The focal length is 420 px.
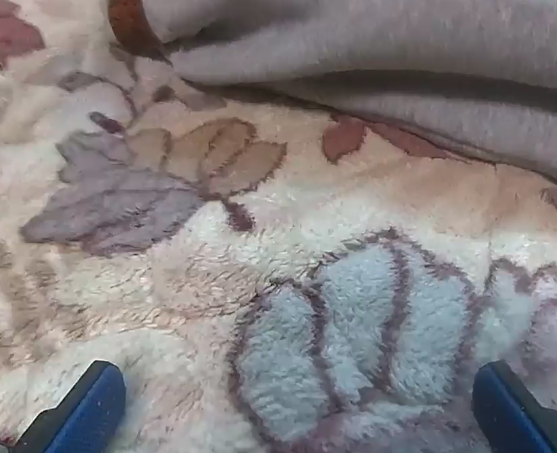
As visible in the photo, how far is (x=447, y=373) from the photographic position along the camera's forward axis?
0.108 meters

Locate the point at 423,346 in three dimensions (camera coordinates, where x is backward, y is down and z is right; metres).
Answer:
(-0.116, 0.036, 0.044)

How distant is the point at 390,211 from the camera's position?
0.543 feet

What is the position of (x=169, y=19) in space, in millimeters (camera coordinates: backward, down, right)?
(-226, -128, -69)

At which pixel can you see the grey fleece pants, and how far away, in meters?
[436,19], 0.154 meters

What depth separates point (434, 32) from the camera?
158 millimetres

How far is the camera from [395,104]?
0.686 feet

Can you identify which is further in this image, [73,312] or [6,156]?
[6,156]

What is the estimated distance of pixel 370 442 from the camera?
0.317 feet

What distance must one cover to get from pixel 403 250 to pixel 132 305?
0.326 ft

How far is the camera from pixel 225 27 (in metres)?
0.223

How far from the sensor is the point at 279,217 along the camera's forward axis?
16.5 centimetres

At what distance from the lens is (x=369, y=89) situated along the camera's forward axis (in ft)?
0.696

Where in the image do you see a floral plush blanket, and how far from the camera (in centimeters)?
[181, 301], 13.6 centimeters

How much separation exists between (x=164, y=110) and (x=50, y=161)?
0.271 ft

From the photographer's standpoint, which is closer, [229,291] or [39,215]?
[229,291]

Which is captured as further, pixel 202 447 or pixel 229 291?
pixel 229 291

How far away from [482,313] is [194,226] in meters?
0.112

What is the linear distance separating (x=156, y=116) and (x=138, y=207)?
0.319 feet
